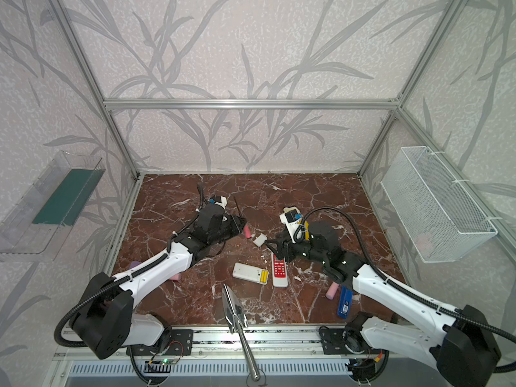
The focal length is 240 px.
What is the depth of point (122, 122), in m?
1.05
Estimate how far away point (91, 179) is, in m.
0.72
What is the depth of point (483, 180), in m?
0.67
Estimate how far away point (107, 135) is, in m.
1.04
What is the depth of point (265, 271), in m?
0.90
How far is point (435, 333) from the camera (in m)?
0.43
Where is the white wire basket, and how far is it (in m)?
(441, 219), 0.648 m
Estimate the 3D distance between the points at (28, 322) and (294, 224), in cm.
78.8
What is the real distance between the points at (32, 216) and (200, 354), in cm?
63.6
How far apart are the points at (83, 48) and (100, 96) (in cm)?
16.1
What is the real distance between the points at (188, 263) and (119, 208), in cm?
72.8
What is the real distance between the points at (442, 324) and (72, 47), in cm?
122.0
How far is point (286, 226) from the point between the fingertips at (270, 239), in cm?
10.7
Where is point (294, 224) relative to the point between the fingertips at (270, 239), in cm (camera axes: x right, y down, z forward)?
6.0, -5.9, -8.7
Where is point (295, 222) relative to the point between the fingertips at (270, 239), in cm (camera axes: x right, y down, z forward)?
6.3, -6.8, -9.5
